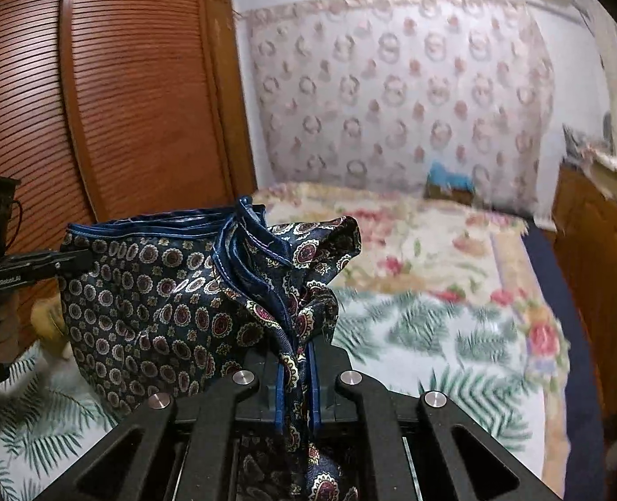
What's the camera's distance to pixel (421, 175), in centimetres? It's 181.8 centimetres away.
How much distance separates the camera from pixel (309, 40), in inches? Its depth is about 64.3 inches.
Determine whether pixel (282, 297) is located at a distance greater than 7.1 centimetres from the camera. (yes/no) yes
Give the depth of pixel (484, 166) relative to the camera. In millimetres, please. It's 1576 millimetres away.
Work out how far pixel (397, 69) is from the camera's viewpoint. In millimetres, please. Pixel (397, 69) sits about 1539 millimetres away.
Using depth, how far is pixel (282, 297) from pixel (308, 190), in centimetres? The distance is about 139.1 centimetres.
